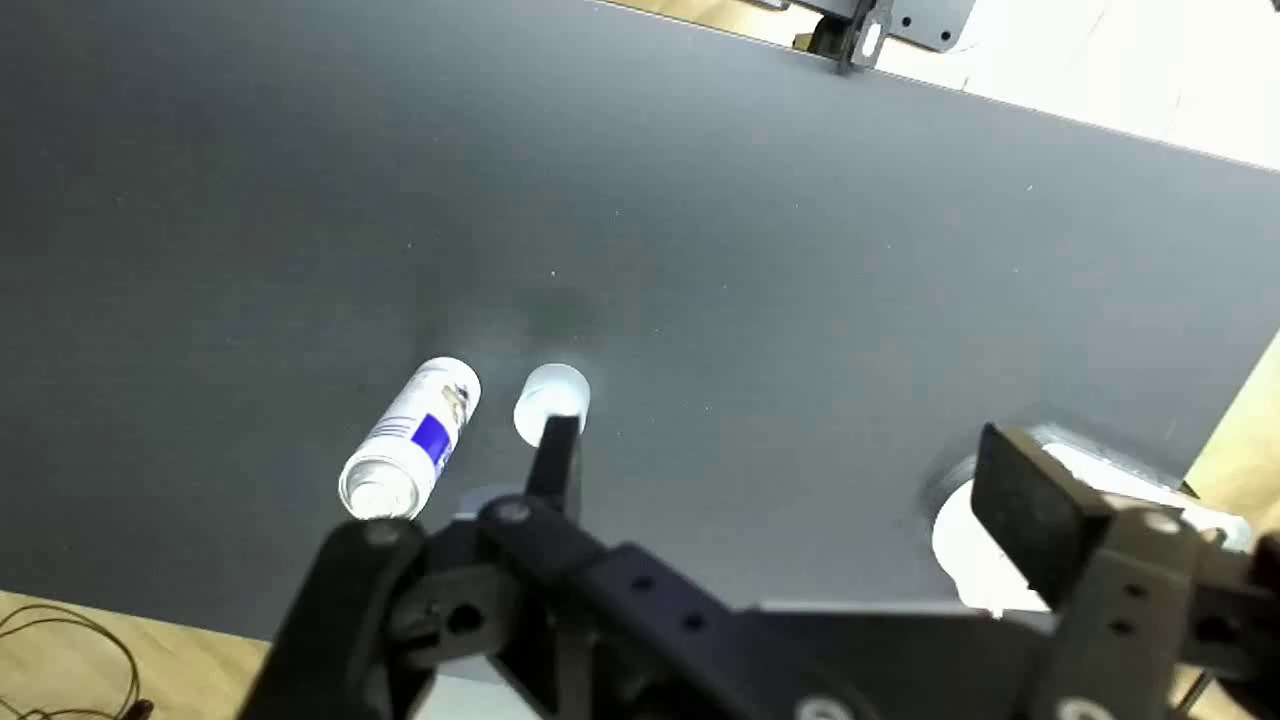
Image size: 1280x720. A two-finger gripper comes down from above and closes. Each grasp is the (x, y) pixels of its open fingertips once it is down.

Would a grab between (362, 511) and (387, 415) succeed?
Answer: Yes

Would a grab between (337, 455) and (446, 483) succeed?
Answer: Yes

